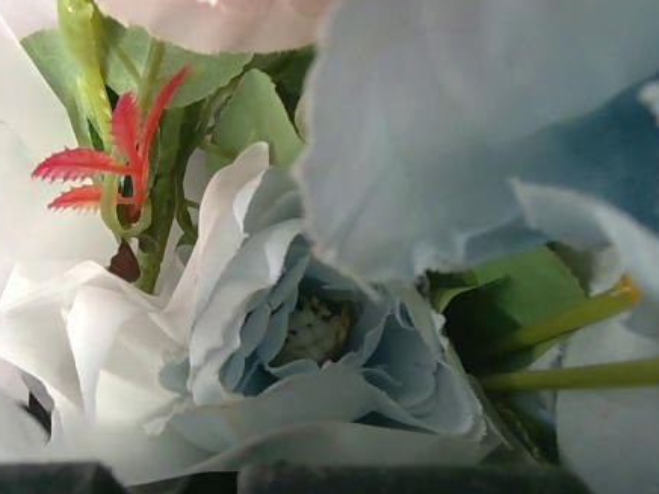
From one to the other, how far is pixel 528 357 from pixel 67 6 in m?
0.076

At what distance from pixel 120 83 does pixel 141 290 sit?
0.034 m

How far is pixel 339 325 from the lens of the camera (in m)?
0.091

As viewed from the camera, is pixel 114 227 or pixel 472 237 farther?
pixel 114 227

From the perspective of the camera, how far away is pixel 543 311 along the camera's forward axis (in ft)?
0.258

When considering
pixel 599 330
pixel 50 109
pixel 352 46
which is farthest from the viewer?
pixel 50 109

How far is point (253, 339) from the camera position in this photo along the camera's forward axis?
0.270 feet

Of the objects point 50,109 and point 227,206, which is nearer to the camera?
point 227,206

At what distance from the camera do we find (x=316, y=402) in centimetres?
8.1

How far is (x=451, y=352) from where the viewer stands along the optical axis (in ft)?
0.263

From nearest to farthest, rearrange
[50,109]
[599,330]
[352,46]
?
[352,46], [599,330], [50,109]

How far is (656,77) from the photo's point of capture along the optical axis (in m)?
0.047

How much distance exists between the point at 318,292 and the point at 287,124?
26mm

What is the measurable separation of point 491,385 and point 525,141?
44mm

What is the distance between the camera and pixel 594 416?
0.219 ft

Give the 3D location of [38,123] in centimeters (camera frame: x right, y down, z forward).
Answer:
(-5.0, -2.1, 9.9)

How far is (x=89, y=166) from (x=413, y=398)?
0.187 feet

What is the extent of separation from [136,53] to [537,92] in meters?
0.056

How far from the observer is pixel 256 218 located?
0.246ft

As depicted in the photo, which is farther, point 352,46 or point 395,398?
point 395,398

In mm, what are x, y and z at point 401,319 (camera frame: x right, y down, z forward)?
(10, 10, 84)

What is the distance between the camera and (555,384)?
0.239 ft

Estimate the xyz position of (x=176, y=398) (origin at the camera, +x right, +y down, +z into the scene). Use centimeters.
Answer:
(-2.2, 2.1, 8.1)
